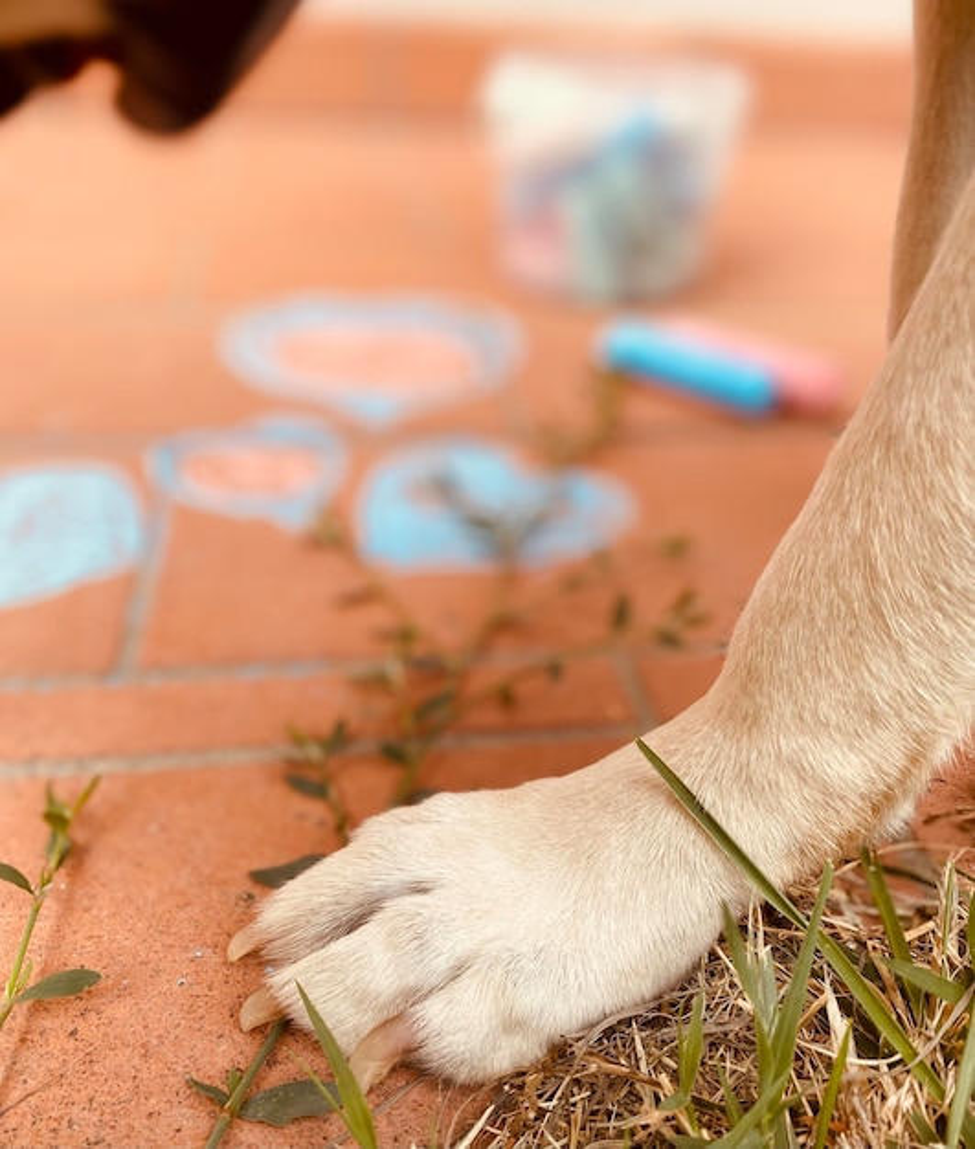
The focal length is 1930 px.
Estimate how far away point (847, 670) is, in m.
0.425
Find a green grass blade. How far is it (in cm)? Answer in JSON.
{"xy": [799, 918], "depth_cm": 42.8}
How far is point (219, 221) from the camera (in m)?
0.922
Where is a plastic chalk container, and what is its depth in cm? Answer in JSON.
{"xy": [608, 167], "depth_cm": 81.8}
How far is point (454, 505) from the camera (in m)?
0.632
